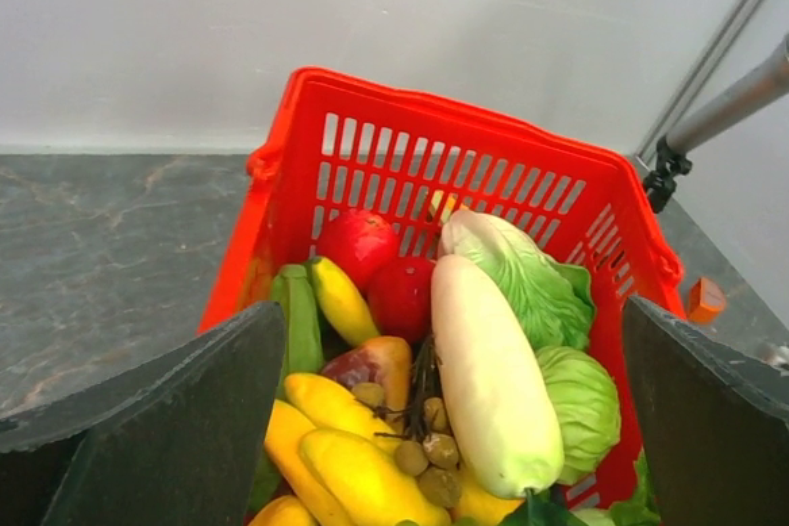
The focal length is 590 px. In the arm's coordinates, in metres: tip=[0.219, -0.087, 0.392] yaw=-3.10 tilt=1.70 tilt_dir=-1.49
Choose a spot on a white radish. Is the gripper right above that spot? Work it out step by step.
White radish: pixel (497, 404)
Spot straight below the gripper: below the image
Error right in the image ≈ 0.087 m
Error up in the image ≈ 0.090 m
Image right, in the arm's axes = (cos(yaw), sin(yaw)) = (cos(-3.10), sin(-3.10)) = (-0.999, -0.042)
Image up, in the arm's axes = (-sin(yaw), cos(yaw)) = (0.042, -0.999)
Move = error right × image right + error up × image up = 0.087 × (-0.999, -0.042) + 0.090 × (0.042, -0.999) = (-0.083, -0.094) m
New position = tip + move = (0.219, -0.087) + (-0.083, -0.094) = (0.136, -0.181) m
Length of the move = √((-0.083)² + (-0.094)²) = 0.125 m
Lined up (within 0.02 m)? 0.125 ≥ 0.02, so no
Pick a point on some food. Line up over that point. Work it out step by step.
Food: pixel (577, 380)
Spot straight below the gripper: below the image
Error right in the image ≈ 0.157 m
Error up in the image ≈ 0.135 m
Image right, in the arm's axes = (cos(yaw), sin(yaw)) = (cos(-3.10), sin(-3.10)) = (-0.999, -0.042)
Image up, in the arm's axes = (-sin(yaw), cos(yaw)) = (0.042, -0.999)
Move = error right × image right + error up × image up = 0.157 × (-0.999, -0.042) + 0.135 × (0.042, -0.999) = (-0.151, -0.141) m
New position = tip + move = (0.219, -0.087) + (-0.151, -0.141) = (0.068, -0.228) m
Length of the move = √((-0.151)² + (-0.141)²) = 0.207 m
Lined up already (within 0.02 m)? 0.207 ≥ 0.02, so no
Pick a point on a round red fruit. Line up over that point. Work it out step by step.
Round red fruit: pixel (358, 242)
Spot straight below the gripper: below the image
Error right in the image ≈ -0.003 m
Error up in the image ≈ 0.278 m
Image right, in the arm's axes = (cos(yaw), sin(yaw)) = (cos(-3.10), sin(-3.10)) = (-0.999, -0.042)
Image up, in the arm's axes = (-sin(yaw), cos(yaw)) = (0.042, -0.999)
Move = error right × image right + error up × image up = -0.003 × (-0.999, -0.042) + 0.278 × (0.042, -0.999) = (0.015, -0.278) m
New position = tip + move = (0.219, -0.087) + (0.015, -0.278) = (0.234, -0.365) m
Length of the move = √(0.015² + (-0.278)²) = 0.278 m
Lined up already (within 0.02 m)? 0.278 ≥ 0.02, so no
